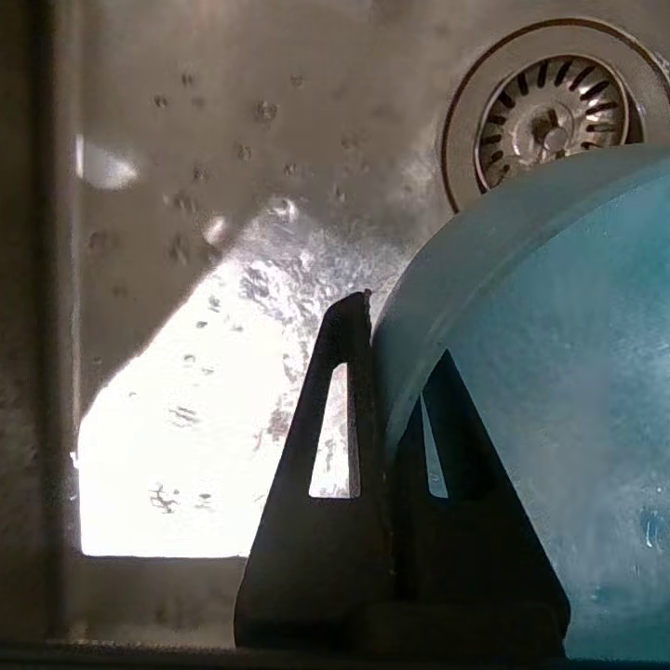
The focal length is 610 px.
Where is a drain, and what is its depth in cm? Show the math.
Pixel: (566, 91)
Edge pixels: (443, 134), (661, 64)
Size in the image = √((661 - 443)² + (134 - 64)²) = 229 px
Physical size ≈ 11.1 cm
Depth = focal length · physical size / size in the image = 610 · 11.1 / 229 = 29.6 cm
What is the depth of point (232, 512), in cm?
31.5
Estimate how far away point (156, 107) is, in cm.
27.2
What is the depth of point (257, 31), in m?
0.27
